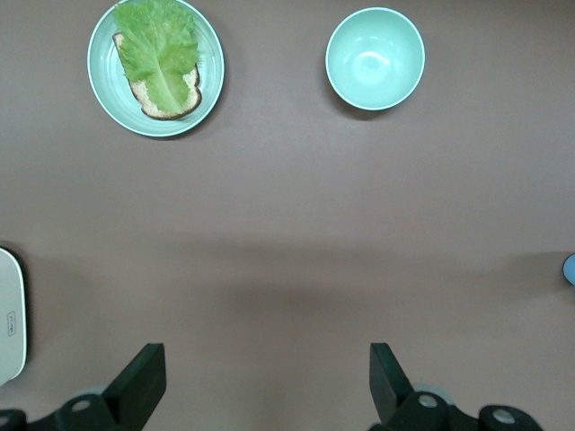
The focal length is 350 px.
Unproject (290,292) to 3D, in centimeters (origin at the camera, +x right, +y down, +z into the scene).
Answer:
(0.1, 12.1, 57.8)

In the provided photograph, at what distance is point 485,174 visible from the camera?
1.795 feet

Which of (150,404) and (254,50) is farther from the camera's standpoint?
(254,50)

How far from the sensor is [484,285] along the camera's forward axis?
573 mm

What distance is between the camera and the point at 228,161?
549 millimetres

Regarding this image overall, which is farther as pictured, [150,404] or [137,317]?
[137,317]

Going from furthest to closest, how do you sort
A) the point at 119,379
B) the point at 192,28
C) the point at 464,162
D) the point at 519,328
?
the point at 519,328
the point at 464,162
the point at 192,28
the point at 119,379

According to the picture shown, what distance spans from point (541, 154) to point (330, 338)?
44.8 centimetres

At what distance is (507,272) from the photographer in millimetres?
570

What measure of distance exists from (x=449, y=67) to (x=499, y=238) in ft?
0.925

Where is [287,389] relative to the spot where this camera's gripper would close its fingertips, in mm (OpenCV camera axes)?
(5, 234, 440)

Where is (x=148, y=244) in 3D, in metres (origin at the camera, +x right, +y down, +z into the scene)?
(-0.232, 0.042, 0.569)

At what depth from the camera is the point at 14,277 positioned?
1.846ft

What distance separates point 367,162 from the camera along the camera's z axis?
547 millimetres

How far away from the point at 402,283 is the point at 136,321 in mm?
453

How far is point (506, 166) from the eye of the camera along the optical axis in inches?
21.46

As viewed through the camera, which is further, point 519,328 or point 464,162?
point 519,328

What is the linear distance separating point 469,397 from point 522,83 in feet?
1.729

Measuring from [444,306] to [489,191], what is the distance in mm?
201

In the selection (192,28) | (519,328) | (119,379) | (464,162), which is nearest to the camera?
(119,379)

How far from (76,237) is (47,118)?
0.635 ft

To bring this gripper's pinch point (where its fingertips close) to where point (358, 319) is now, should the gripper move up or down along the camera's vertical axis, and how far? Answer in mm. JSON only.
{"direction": "down", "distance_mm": 106}

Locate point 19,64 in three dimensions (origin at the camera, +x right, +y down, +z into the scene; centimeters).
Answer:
(-41.6, -23.8, 53.0)

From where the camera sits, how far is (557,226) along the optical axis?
55.8 cm

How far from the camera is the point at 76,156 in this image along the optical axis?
0.550 metres

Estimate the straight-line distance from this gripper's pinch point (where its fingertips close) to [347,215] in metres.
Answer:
0.413

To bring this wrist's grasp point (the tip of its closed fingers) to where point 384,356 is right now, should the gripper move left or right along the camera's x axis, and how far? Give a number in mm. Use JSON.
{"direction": "right", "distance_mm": 47}
